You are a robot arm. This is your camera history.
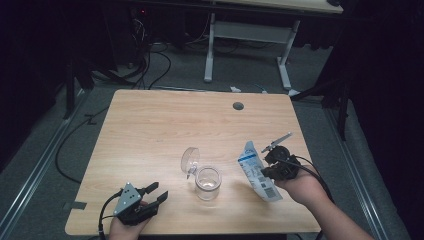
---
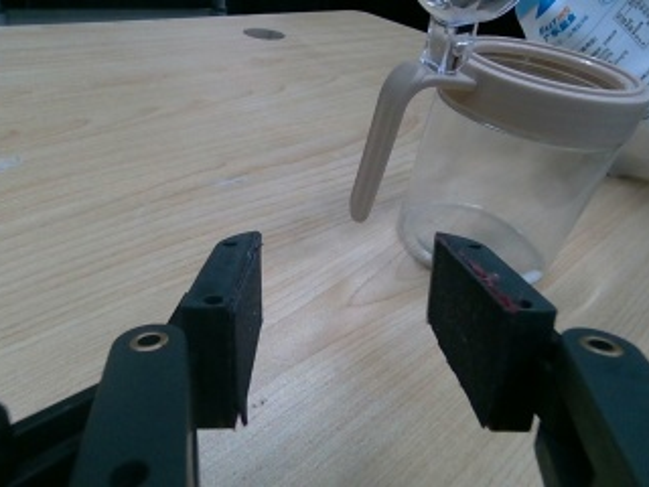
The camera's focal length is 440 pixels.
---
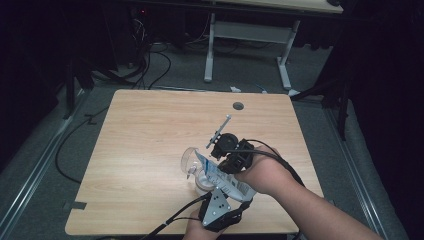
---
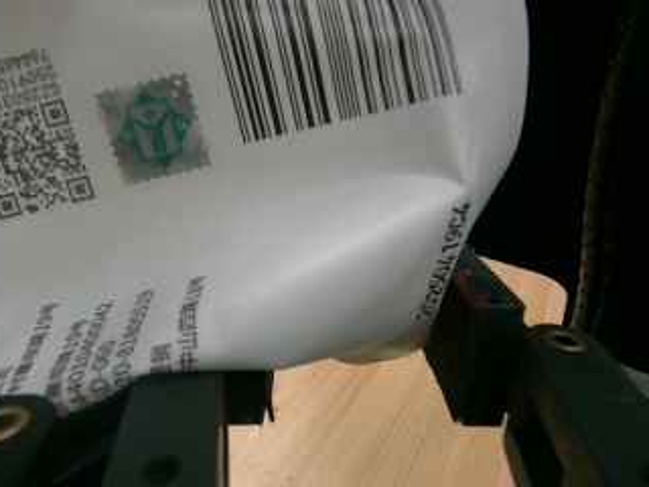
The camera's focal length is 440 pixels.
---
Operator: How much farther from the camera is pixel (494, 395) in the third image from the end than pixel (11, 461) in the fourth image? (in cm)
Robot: 3.2
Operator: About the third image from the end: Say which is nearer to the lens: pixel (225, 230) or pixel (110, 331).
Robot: pixel (110, 331)
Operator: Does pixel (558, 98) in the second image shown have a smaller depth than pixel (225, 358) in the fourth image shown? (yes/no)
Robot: No.
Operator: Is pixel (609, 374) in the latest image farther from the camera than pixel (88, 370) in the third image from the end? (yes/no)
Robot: No.
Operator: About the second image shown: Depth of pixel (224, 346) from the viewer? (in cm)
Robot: 7.5
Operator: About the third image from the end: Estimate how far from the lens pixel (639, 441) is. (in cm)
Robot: 5.3
